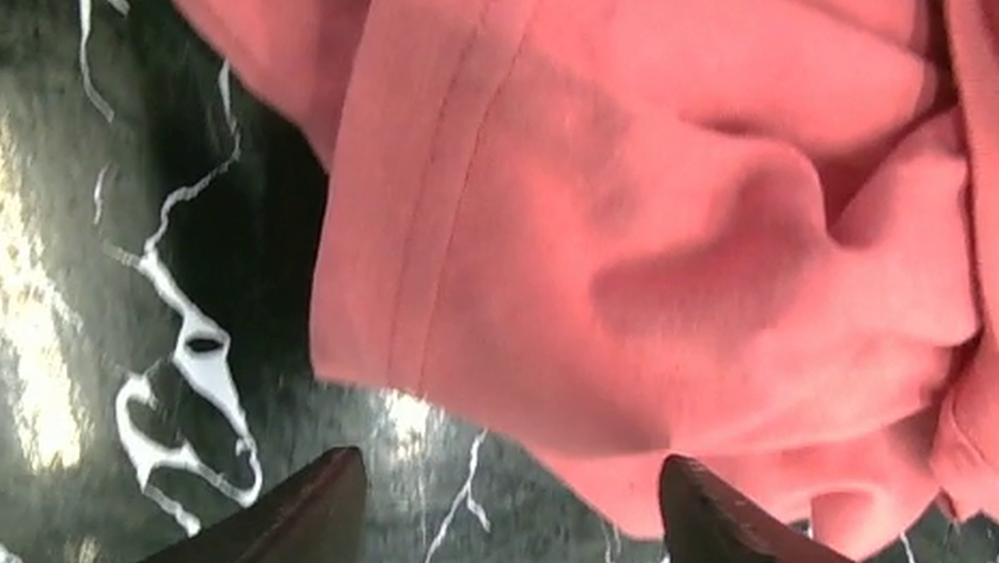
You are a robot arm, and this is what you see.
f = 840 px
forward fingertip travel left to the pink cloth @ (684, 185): 2.8 cm.
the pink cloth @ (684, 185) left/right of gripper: Right.
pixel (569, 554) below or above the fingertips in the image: Below.
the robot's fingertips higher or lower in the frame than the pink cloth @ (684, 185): Lower.
